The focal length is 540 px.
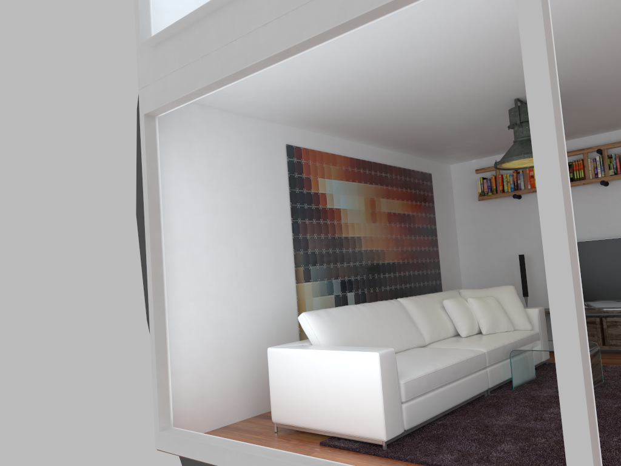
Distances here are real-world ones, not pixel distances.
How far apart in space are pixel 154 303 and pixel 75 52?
2833 millimetres

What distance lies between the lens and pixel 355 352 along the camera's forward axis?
3.37 m

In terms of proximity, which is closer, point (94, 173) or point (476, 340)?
point (476, 340)

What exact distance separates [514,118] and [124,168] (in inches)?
149

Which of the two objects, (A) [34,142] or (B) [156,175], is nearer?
(B) [156,175]

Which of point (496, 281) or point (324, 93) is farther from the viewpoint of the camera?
point (496, 281)

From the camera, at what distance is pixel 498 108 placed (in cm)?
497

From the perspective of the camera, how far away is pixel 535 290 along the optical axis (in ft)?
22.2

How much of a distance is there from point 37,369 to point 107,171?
77.6 inches

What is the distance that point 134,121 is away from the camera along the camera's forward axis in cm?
560

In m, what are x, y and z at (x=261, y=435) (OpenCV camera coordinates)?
(-0.34, 1.42, 3.78)

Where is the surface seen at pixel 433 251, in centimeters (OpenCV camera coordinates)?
(158, 24, 688)

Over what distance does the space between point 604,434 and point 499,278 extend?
3.98 metres

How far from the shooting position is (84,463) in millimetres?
4409

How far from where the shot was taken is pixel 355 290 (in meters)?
5.53

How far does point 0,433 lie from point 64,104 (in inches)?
112

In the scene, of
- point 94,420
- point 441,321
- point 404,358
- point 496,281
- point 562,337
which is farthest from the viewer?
point 496,281

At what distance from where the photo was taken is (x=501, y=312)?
529 cm

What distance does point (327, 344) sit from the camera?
3.85m

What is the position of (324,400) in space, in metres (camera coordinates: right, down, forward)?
(0.09, 1.10, 3.52)

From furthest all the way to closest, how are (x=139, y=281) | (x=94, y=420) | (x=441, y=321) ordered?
(x=139, y=281) > (x=441, y=321) > (x=94, y=420)

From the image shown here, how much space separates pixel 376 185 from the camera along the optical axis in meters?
6.05

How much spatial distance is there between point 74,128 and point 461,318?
13.3 feet
